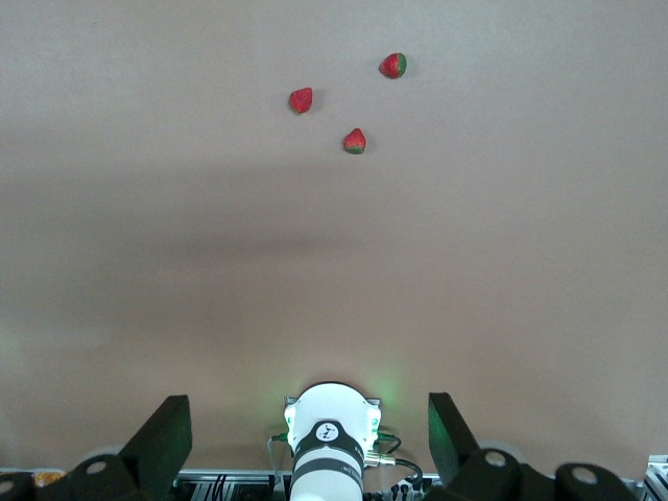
Which is nearer to the camera, would you say: point column 558, row 194 or point column 264, row 387?
A) point column 264, row 387 B) point column 558, row 194
Answer:
B) point column 558, row 194
I'd like to know how much farther point column 516, row 450 is than point column 143, row 105 from where the camera is.
A) 10.9 centimeters B) 22.1 centimeters C) 15.5 centimeters
Answer:
B) 22.1 centimeters
Which of these is closer to the viewer: point column 62, row 405 or point column 490, row 104?
A) point column 62, row 405 B) point column 490, row 104
Answer:
B) point column 490, row 104
